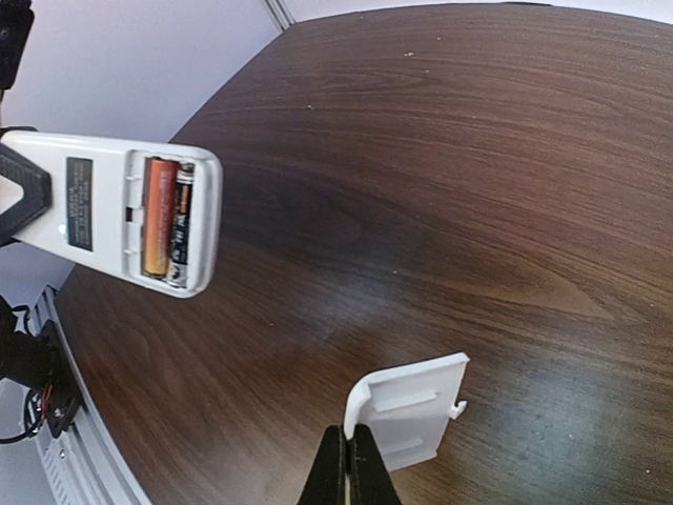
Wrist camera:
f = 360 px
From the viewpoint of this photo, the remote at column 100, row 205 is 0.112 metres away.
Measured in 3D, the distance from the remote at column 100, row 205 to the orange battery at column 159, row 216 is 0.027 metres.
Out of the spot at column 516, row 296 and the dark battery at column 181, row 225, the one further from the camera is the spot at column 516, row 296.
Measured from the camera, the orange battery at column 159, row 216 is 0.114 metres away.
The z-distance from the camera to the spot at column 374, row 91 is 0.368 metres.
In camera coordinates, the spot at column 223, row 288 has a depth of 0.291 metres.
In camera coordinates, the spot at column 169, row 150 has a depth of 0.108 metres.
